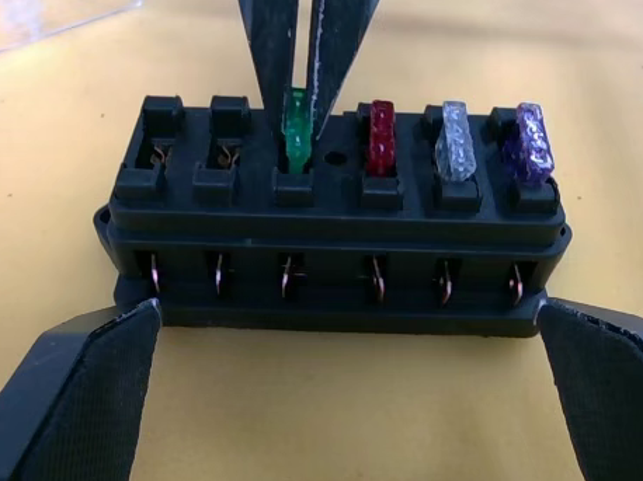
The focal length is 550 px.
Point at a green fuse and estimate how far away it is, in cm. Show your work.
Location: (298, 126)
Edges: (296, 89), (296, 173)
Apparent span = 173 - 89 = 84 px
True span ≈ 1.7 cm
Distance = focal length × true span / apparent span = 550 × 1.7 / 84 = 11.1 cm
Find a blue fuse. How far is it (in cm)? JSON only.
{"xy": [456, 163], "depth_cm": 10.8}
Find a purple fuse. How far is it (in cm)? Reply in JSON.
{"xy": [528, 152], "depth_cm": 11.0}
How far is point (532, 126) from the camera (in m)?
0.11
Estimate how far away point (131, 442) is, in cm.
8.6
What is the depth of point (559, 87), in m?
0.18
